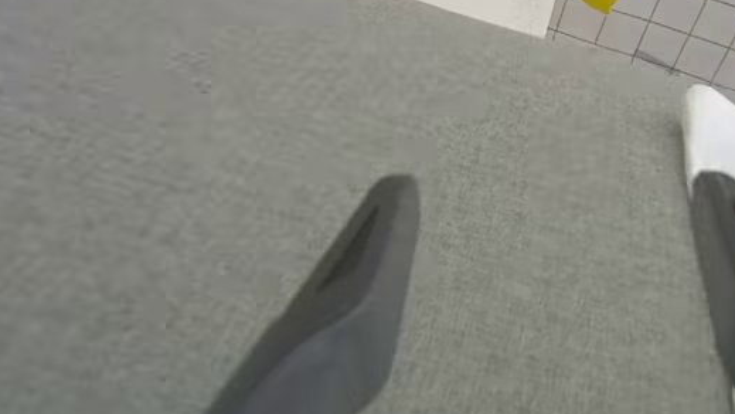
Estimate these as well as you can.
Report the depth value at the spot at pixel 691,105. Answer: 9.0 in
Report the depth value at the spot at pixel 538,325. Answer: 6.6 in
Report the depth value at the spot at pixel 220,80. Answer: 8.7 in
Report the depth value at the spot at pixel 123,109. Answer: 8.1 in
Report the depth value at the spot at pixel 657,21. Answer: 27.6 in
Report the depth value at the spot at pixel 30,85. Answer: 8.2 in
